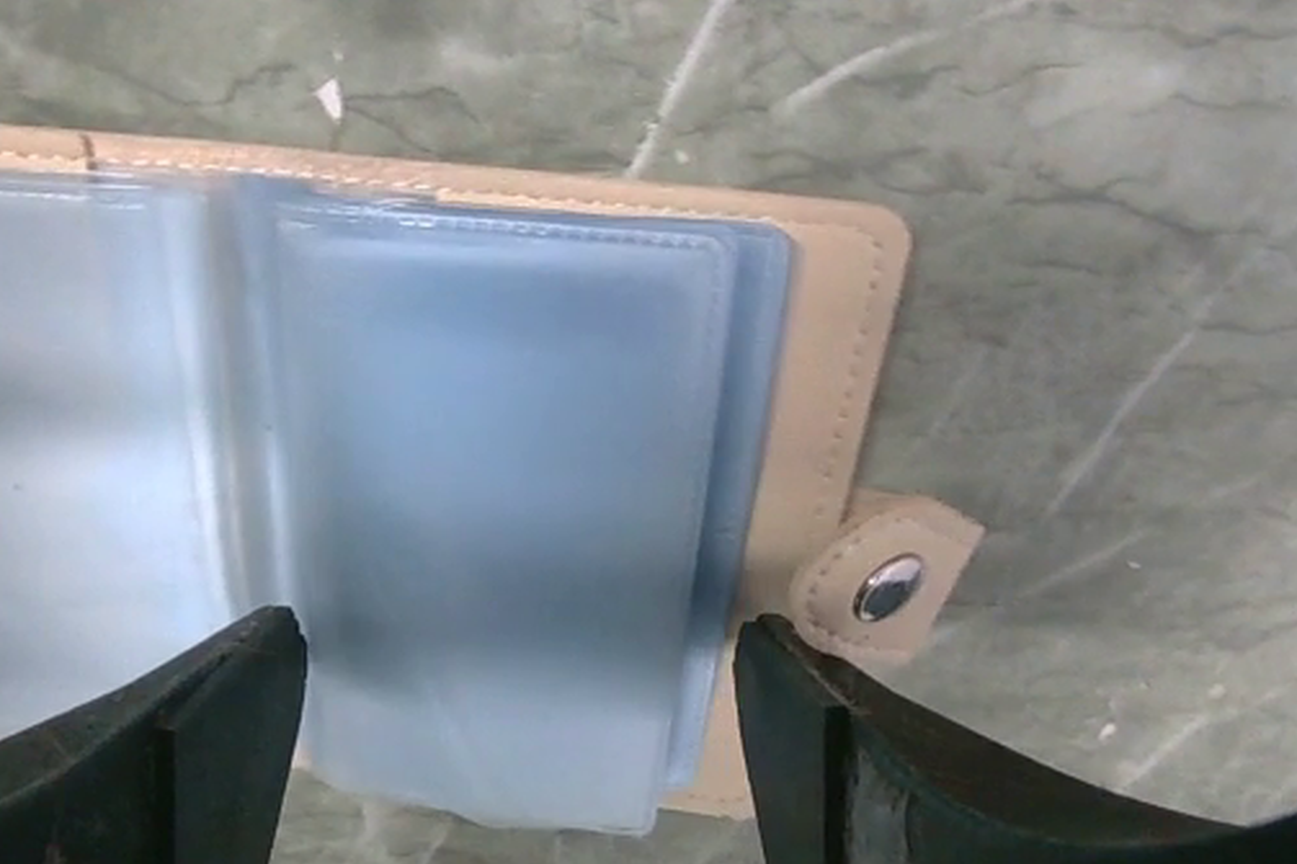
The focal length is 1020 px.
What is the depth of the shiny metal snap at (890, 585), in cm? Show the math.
Real span ≈ 1.3 cm
Endpoints: (858, 618), (918, 558)
Span in pixels = sqrt((918 - 858)^2 + (618 - 558)^2) = 85 px
Depth = focal length * real span / span in pixels = 1020 * 1.3 / 85 = 15.6 cm
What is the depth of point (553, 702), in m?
0.166
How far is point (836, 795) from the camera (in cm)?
9.7
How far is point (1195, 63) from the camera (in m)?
0.117
